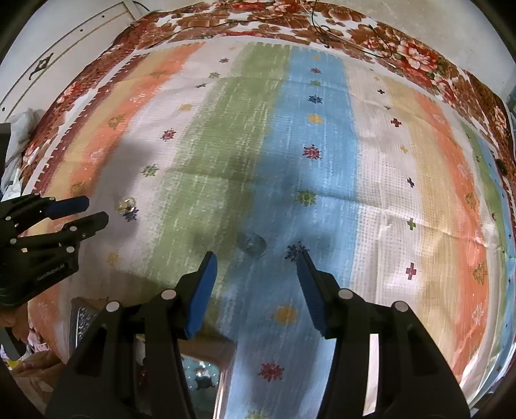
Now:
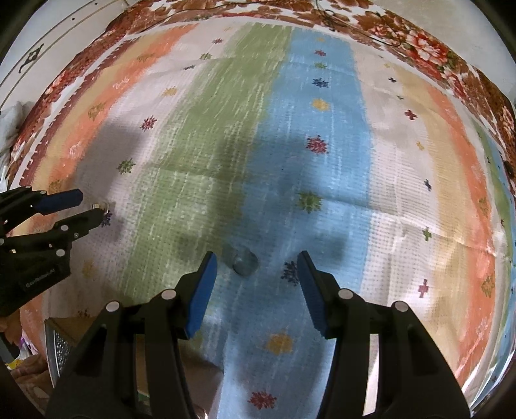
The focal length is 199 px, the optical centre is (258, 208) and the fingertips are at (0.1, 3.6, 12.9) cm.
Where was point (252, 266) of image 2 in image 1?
[261, 248]
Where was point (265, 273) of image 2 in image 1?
[272, 254]
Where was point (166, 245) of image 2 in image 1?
[189, 234]
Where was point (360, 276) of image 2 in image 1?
[351, 257]
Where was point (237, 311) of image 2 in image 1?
[250, 286]
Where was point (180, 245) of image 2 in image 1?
[201, 233]
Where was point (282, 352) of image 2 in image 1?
[288, 322]
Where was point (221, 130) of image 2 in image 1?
[233, 142]
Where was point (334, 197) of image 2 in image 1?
[326, 193]
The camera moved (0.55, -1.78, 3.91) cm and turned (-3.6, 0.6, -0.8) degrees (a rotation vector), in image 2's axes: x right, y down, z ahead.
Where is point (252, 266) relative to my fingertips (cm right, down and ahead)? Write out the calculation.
Match in image 1: (261, 248)
Lens distortion: small
With the camera's turn undone = (261, 248) rotated by (3.6, -0.6, 0.8) degrees = (258, 235)
Parallax in y = 235 - 266 = -31 px
Pixels from centre = 235 - 208 = 27 px
Depth = (focal length * move down - pixels from centre * move ahead) / parallax = (199 * (-1.78) - 27 * 3.91) / (-31) = (-354.22 - 105.57) / (-31) = -459.79 / (-31) = 14.8 cm
Right of the camera = (x - centre x) * depth / focal length = (252 - 258) * 14.8 / 199 = -0.4 cm
Down from the camera = (y - centre y) * depth / focal length = (266 - 208) * 14.8 / 199 = 4.3 cm
From the fingertips = (right, down, depth) - fingertips = (-0.4, 4.3, 14.8) - (0.1, 3.6, 12.9) = (-0.5, 0.7, 1.9) cm
Would the fingertips close on that exact spot? no
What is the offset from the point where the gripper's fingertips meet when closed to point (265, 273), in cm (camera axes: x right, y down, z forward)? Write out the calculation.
Match in image 1: (272, 254)
Lens distortion: small
With the camera's turn undone = (272, 254) rotated by (3.6, -0.6, 0.8) degrees = (269, 241)
Parallax in y = 241 - 273 = -32 px
Pixels from centre = 241 - 208 = 33 px
Depth = (focal length * move down - pixels from centre * move ahead) / parallax = (199 * (-1.78) - 33 * 3.91) / (-32) = (-354.22 - 129.03) / (-32) = -483.25 / (-32) = 15.1 cm
Right of the camera: about 0.6 cm
Down from the camera: about 5.1 cm
From the fingertips = (right, down, depth) - fingertips = (0.6, 5.1, 15.1) - (0.1, 3.6, 12.9) = (0.5, 1.5, 2.2) cm
Would the fingertips close on that exact spot? no
